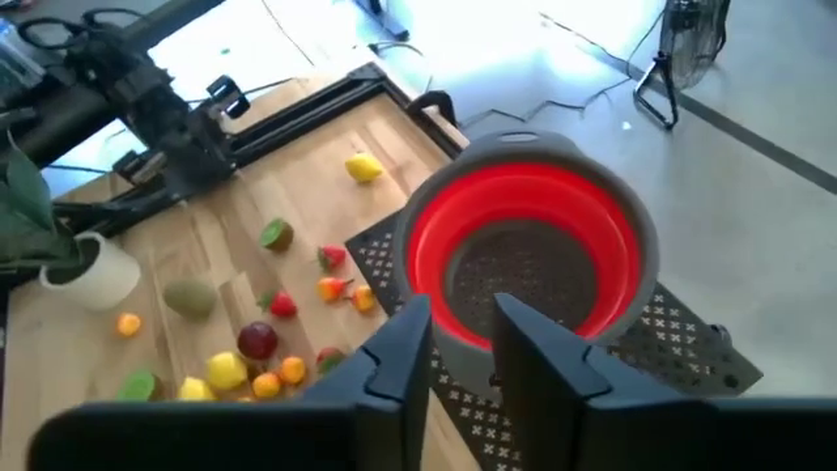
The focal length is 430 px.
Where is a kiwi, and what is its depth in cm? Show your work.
Position in the image: (190, 296)
Edge pixels: (167, 286), (212, 309)
Span in pixels = √((212 - 167)² + (309 - 286)²) = 51 px
True span ≈ 6.6 cm
Distance = focal length × true span / span in pixels = 430 × 6.6 / 51 = 55.6 cm
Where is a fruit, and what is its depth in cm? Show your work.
Position in the image: (256, 335)
Edge pixels: (238, 340), (277, 340)
Span in pixels = 277 - 238 = 39 px
True span ≈ 4.6 cm
Distance = focal length × true span / span in pixels = 430 × 4.6 / 39 = 50.7 cm
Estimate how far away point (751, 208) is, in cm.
153.0
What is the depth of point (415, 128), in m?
0.746
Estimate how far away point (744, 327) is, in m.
1.313
